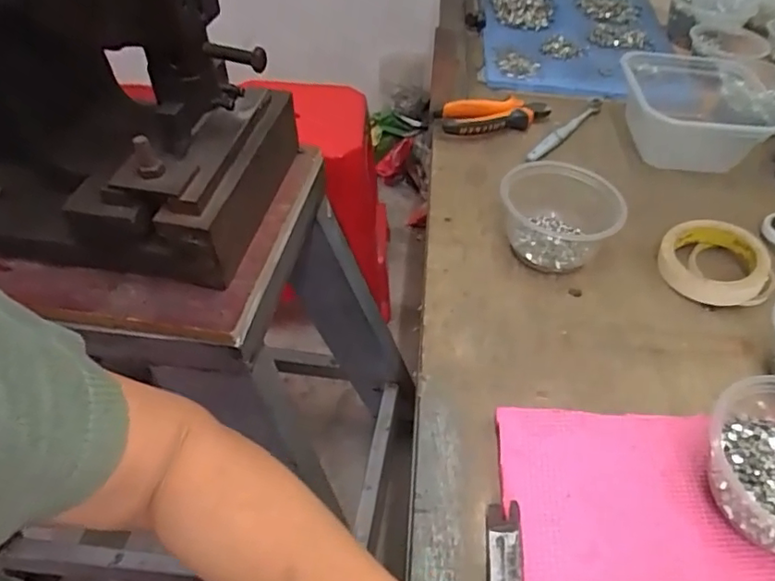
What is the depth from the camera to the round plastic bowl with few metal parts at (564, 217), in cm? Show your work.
Edge pixels: (503, 212), (628, 212)
Physical size across the line of sight ≈ 12.1 cm
Size in the image = 628 - 503 = 125 px
Focal length ≈ 570 px
Depth = focal length × physical size / size in the image = 570 × 12.1 / 125 = 55.2 cm
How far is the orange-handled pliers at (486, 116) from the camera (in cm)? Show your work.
Edge pixels: (436, 117), (550, 112)
Physical size across the line of sight ≈ 14.1 cm
Size in the image = √((550 - 436)² + (117 - 112)²) = 114 px
Depth = focal length × physical size / size in the image = 570 × 14.1 / 114 = 70.5 cm
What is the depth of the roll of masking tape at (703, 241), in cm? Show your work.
Edge pixels: (656, 262), (772, 262)
Physical size across the line of sight ≈ 11.2 cm
Size in the image = 772 - 656 = 116 px
Depth = focal length × physical size / size in the image = 570 × 11.2 / 116 = 55.0 cm
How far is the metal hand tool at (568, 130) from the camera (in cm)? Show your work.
Edge pixels: (526, 162), (602, 100)
Physical size across the line of sight ≈ 12.3 cm
Size in the image = √((602 - 526)² + (162 - 100)²) = 98 px
Depth = focal length × physical size / size in the image = 570 × 12.3 / 98 = 71.5 cm
